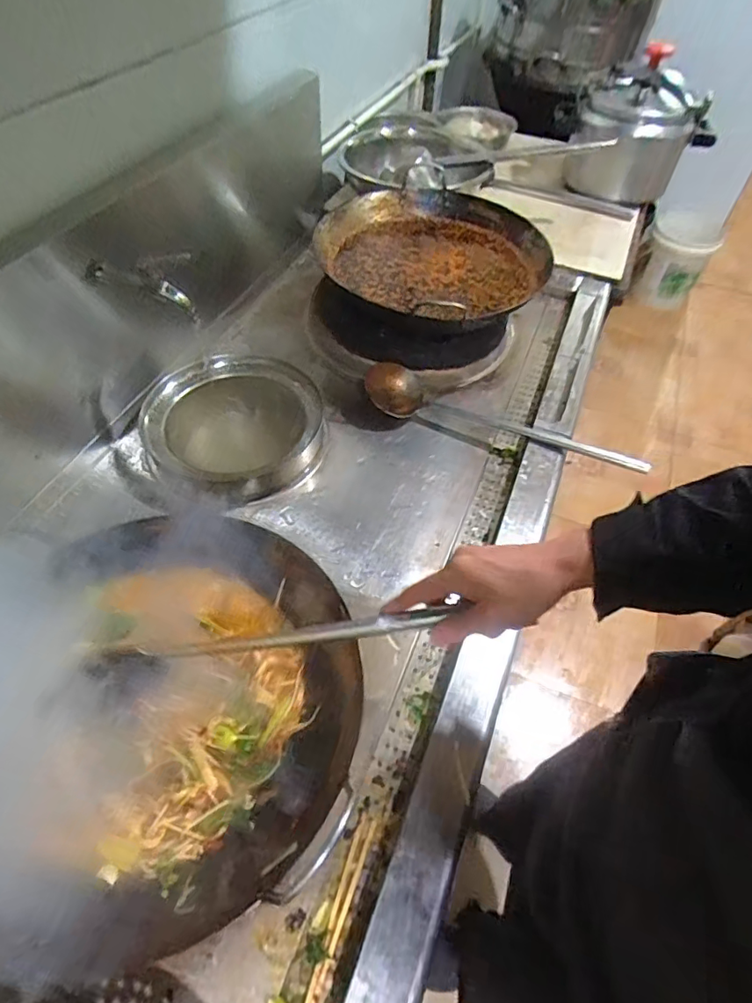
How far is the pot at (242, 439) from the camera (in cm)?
94.6
